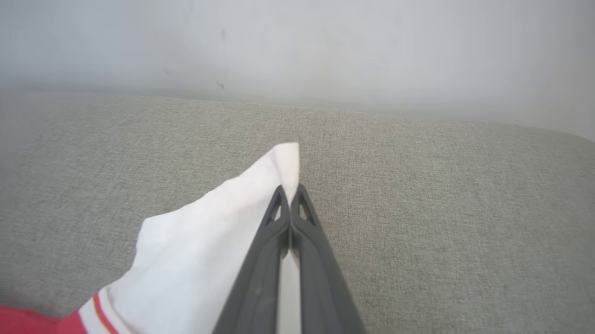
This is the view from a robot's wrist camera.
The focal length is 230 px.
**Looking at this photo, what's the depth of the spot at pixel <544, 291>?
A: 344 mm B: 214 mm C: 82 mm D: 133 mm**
D

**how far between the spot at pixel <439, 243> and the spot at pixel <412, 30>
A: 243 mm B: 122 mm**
A

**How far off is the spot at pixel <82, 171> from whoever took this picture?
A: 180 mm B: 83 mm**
A

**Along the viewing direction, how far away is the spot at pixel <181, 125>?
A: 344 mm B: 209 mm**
B

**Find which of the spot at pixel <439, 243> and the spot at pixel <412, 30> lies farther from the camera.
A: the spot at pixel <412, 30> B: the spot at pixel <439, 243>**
A

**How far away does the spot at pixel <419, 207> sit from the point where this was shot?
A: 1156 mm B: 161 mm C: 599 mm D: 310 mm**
B

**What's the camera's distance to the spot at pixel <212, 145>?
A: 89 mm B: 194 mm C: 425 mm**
B

